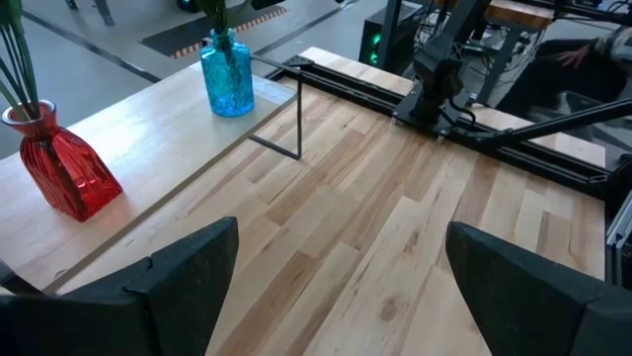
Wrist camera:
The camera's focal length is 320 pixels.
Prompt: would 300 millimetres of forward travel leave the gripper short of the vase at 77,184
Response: No.

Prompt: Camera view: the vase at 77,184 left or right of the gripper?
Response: Left for the vase at 77,184.

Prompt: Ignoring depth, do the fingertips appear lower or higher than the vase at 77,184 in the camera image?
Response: In the camera image, the fingertips appear lower than the vase at 77,184.

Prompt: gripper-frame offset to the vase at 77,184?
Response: Move the gripper 244 millimetres left, 53 millimetres down and 189 millimetres forward.

